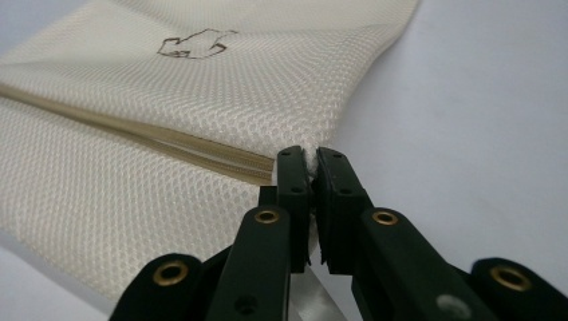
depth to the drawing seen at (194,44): 24.9 centimetres
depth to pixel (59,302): 13.8 centimetres
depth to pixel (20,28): 29.9 centimetres
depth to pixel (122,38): 26.6 centimetres
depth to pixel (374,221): 6.9 centimetres
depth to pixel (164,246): 12.4 centimetres
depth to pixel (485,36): 23.9 centimetres
